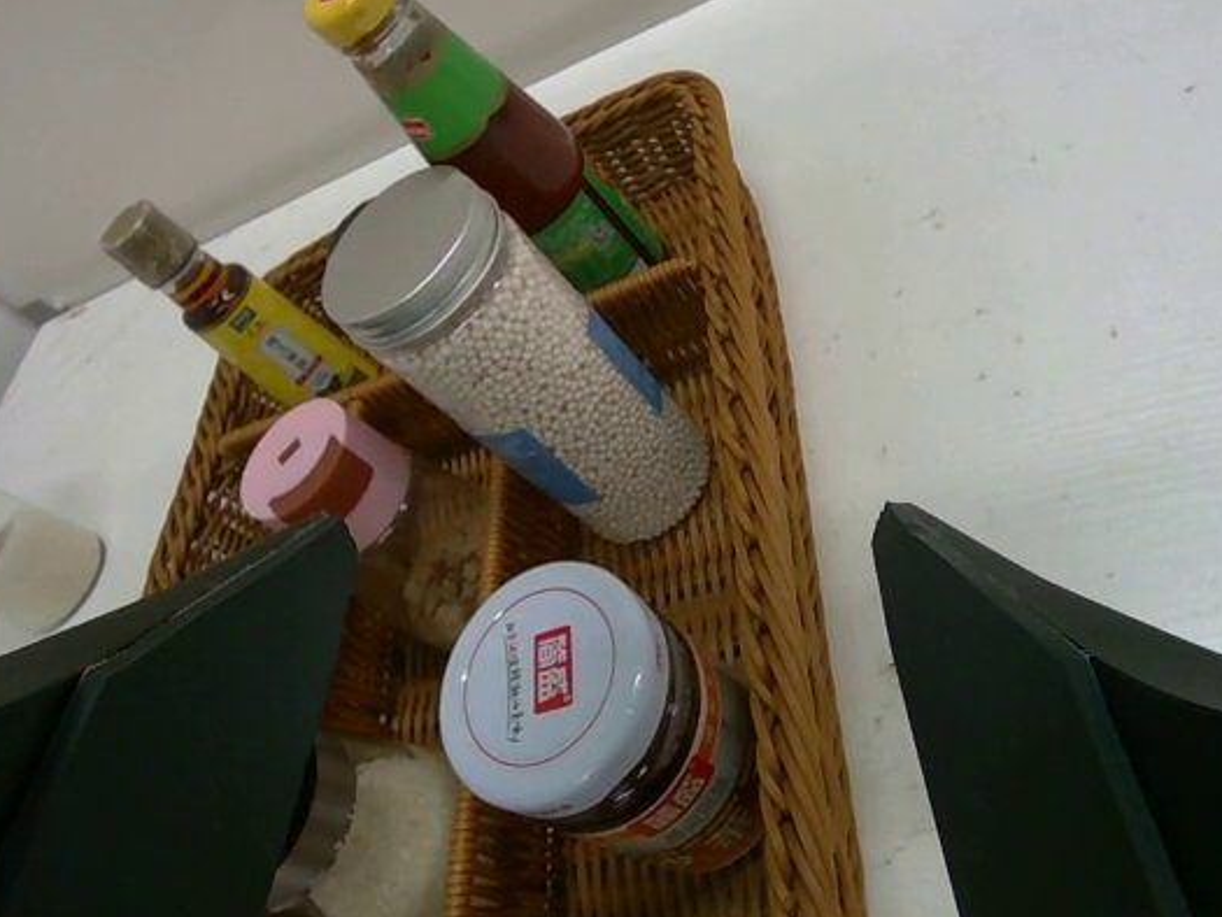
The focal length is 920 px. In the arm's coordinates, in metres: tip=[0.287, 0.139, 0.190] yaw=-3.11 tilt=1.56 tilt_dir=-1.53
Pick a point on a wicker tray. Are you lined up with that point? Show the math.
Wicker tray: at (645, 915)
Spot straight below the gripper: (917, 800)
Gap right in the picture ≈ -0.086 m
Gap up in the picture ≈ -0.023 m
Picture right, in the arm's axes = (cos(yaw), sin(yaw)) = (cos(-3.11), sin(-3.11)) = (-1.000, -0.032)
Picture up, in the arm's axes = (-sin(yaw), cos(yaw)) = (0.032, -1.000)
Move = gap right × picture right + gap up × picture up = -0.086 × (-1.000, -0.032) + (-0.023) × (0.032, -1.000) = (0.085, 0.026) m
New position = tip + move = (0.287, 0.139) + (0.085, 0.026) = (0.372, 0.165) m
Distance to move = √(0.085² + 0.026²) = 0.089 m
Lined up (within 0.02 m)? 0.089 ≥ 0.02, so no
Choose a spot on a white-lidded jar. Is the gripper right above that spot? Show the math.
White-lidded jar: at (434, 280)
Spot straight below the gripper: (917, 800)
Gap right in the picture ≈ -0.064 m
Gap up in the picture ≈ 0.104 m
Picture right, in the arm's axes = (cos(yaw), sin(yaw)) = (cos(-3.11), sin(-3.11)) = (-1.000, -0.032)
Picture up, in the arm's axes = (-sin(yaw), cos(yaw)) = (0.032, -1.000)
Move = gap right × picture right + gap up × picture up = -0.064 × (-1.000, -0.032) + 0.104 × (0.032, -1.000) = (0.067, -0.102) m
New position = tip + move = (0.287, 0.139) + (0.067, -0.102) = (0.354, 0.037) m
Distance to move = √(0.067² + (-0.102)²) = 0.122 m
Lined up (within 0.02 m)? 0.122 ≥ 0.02, so no
